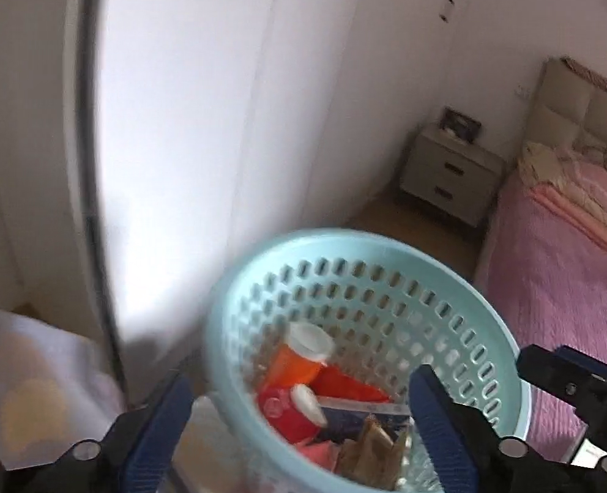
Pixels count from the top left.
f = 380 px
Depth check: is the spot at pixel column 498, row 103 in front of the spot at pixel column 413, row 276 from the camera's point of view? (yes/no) No
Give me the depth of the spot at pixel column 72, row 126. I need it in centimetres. 39.2
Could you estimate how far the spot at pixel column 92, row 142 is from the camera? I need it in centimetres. 39.8
